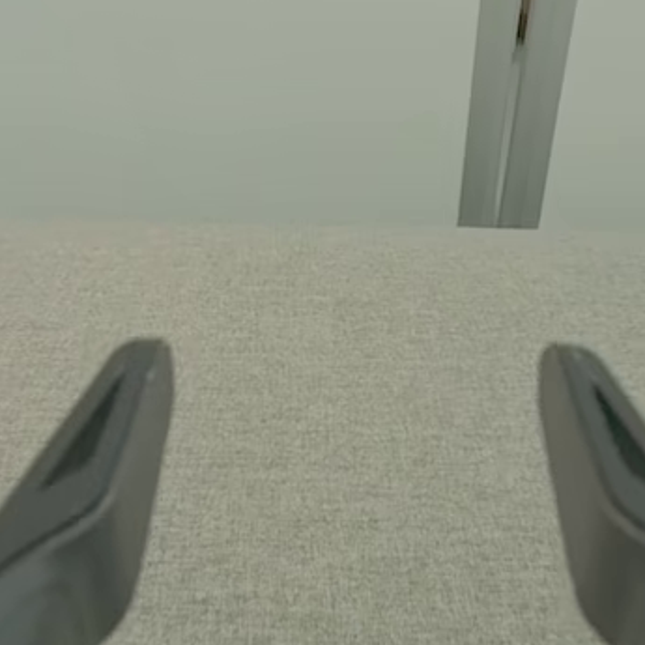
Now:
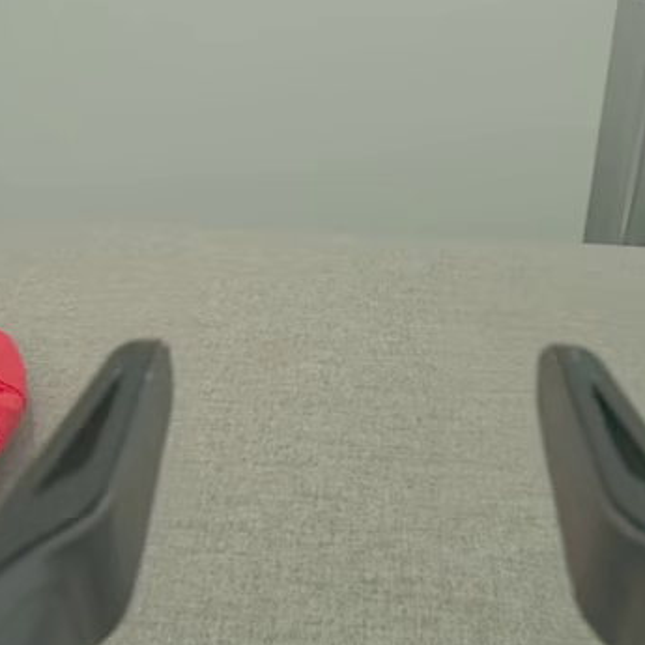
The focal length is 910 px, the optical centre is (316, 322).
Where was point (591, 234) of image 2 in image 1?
[465, 217]
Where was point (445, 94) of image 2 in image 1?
[313, 75]
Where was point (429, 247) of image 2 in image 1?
[287, 235]
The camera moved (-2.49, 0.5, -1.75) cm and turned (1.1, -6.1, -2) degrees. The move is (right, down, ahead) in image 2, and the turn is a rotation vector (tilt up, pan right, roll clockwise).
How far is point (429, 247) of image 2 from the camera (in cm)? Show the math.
In image 1: (287, 235)
Lens distortion: small
With the camera's turn undone = (287, 235) rotated by (-1.1, 6.1, 2) degrees = (387, 253)
Disparity in x = 387 - 429 = -42 px
Pixels from centre = 387 - 316 = 71 px
Depth = (focal length * move right - pixels from centre * move ahead) / disparity = (910 * (-2.49) - 71 * (-1.75)) / (-42) = (-2265.9 - (-124.25)) / (-42) = -2141.65 / (-42) = 51.0 cm
